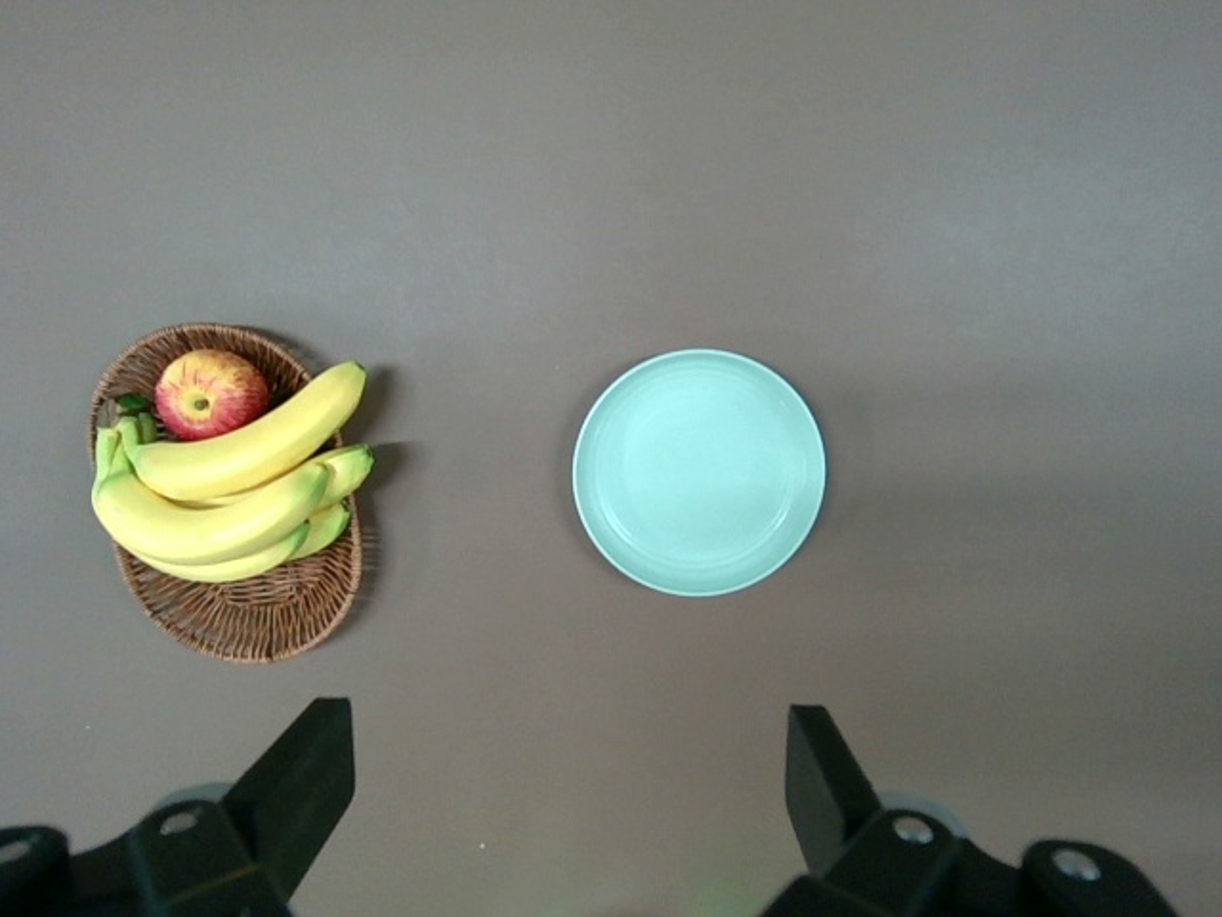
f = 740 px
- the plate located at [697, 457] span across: 20 cm
